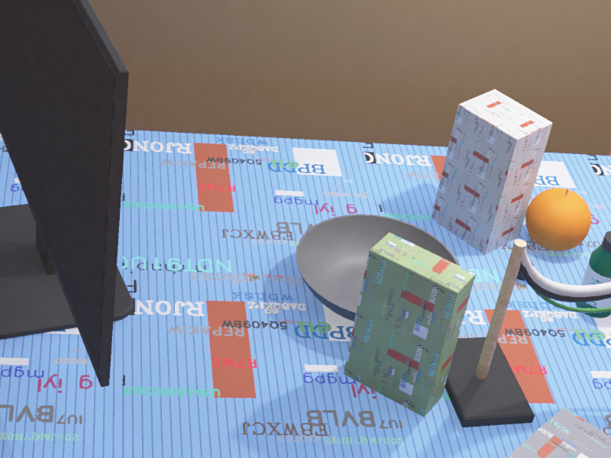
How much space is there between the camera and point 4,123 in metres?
1.448

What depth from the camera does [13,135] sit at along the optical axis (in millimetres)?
1410

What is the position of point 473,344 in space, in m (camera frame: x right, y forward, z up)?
(0.184, 1.383, -0.127)

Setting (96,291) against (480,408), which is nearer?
(96,291)

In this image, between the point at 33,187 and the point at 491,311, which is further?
the point at 491,311

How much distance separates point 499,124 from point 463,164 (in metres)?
0.078

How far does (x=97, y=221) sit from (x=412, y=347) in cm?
35.6

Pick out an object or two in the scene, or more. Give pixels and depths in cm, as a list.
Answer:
- box (407,323): 125.5 cm

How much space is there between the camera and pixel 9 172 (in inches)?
60.97

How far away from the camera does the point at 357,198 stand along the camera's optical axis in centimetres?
160.7

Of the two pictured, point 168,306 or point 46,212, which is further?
point 168,306

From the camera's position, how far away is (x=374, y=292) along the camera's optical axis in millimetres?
1261

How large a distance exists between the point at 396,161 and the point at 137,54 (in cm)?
38.9

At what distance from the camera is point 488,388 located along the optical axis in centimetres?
132.8

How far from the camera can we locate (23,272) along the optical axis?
54.51 inches

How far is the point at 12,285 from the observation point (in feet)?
4.477

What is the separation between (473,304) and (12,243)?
532mm

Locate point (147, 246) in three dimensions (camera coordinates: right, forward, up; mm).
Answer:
(-184, 1468, -20)
